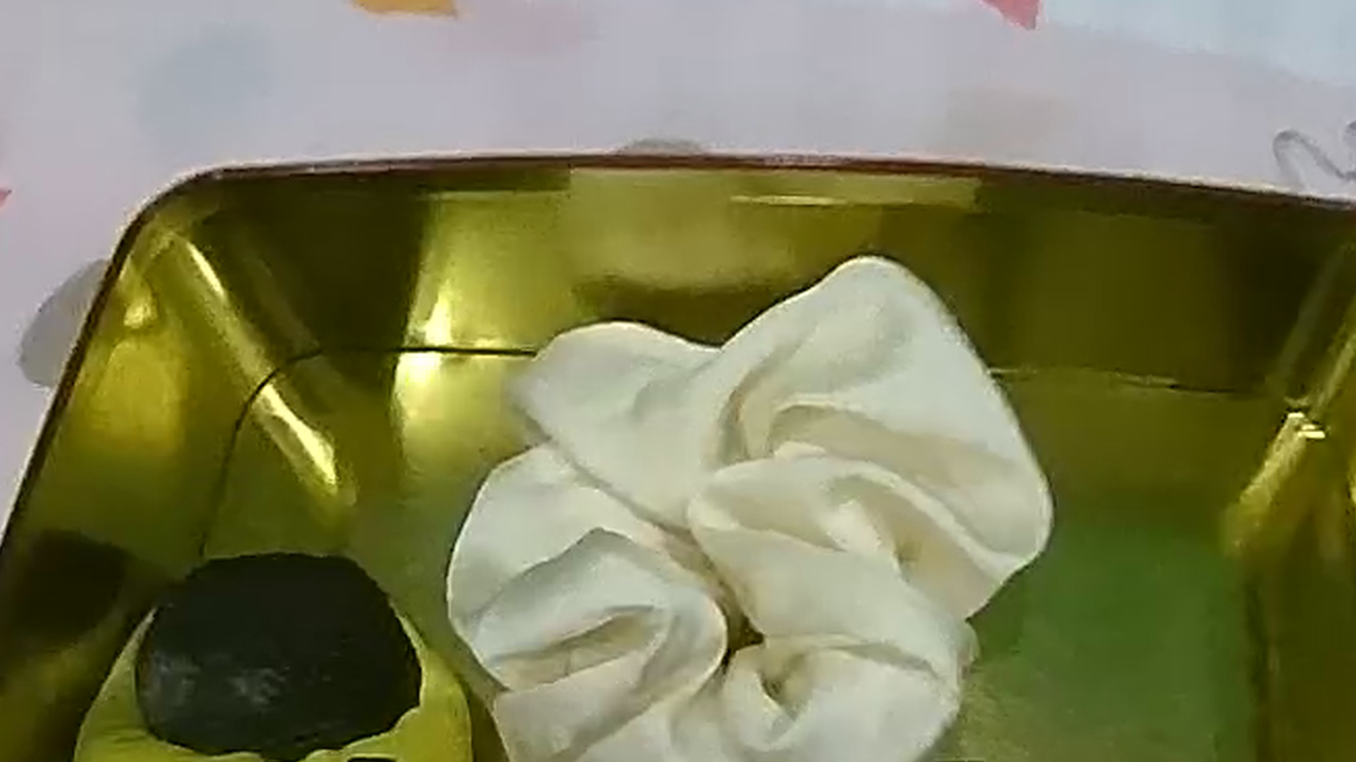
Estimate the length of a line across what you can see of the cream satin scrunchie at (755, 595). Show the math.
True size ~ 6.1 cm
Edges: (445, 582), (963, 700)
Size in the image = sqrt((963 - 445)**2 + (700 - 582)**2) = 531 px
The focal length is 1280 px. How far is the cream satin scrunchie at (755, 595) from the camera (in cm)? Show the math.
Distance from the camera = focal length * true size / size in the image = 1280 * 6.1 / 531 = 14.7 cm
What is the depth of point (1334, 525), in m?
0.162
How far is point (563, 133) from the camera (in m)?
0.223
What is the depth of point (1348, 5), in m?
0.218
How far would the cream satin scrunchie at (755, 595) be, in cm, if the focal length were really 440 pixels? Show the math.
Distance from the camera = focal length * true size / size in the image = 440 * 6.1 / 531 = 5.1 cm
